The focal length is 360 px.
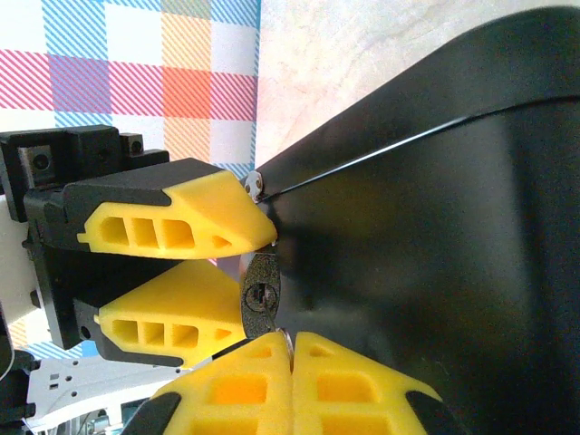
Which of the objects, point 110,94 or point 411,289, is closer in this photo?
point 411,289

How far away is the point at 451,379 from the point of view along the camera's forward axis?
7.2 cm

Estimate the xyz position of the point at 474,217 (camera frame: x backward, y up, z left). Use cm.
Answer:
(-6.8, 0.0, -3.6)

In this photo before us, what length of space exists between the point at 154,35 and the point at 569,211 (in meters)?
0.70

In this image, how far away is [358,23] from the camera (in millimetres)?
372

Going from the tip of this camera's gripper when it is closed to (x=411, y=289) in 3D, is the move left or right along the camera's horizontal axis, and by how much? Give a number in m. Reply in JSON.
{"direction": "right", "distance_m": 0.027}

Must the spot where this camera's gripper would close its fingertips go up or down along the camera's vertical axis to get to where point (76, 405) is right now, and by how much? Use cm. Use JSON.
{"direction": "down", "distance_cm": 16.5}

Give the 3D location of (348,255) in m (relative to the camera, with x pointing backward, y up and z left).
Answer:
(-0.104, -0.011, -0.018)

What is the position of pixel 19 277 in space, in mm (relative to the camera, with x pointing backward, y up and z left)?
(-143, -24, 108)

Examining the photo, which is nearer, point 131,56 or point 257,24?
point 131,56

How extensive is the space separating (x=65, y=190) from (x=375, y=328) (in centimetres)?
10.9

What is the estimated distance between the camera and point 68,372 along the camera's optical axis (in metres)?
0.39

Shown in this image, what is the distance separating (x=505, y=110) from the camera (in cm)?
6.0

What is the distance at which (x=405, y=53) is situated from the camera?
315mm

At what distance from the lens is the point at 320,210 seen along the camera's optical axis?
0.12 meters

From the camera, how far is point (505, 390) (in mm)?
64

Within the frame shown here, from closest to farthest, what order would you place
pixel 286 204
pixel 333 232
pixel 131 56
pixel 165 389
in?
pixel 165 389 → pixel 333 232 → pixel 286 204 → pixel 131 56

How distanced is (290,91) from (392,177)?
1.579ft

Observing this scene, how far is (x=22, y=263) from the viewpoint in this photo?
143mm

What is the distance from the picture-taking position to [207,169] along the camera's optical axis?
141mm

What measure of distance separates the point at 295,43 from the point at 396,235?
49.0 cm

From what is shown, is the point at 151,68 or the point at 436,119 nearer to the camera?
the point at 436,119

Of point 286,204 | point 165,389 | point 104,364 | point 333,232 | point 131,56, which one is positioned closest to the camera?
point 165,389

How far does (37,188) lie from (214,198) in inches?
2.73

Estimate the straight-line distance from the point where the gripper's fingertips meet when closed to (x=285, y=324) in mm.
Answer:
57

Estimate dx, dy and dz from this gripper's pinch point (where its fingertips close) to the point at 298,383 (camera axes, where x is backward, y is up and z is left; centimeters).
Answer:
(2.7, 0.4, -0.1)

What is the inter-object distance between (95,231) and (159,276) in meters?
0.04
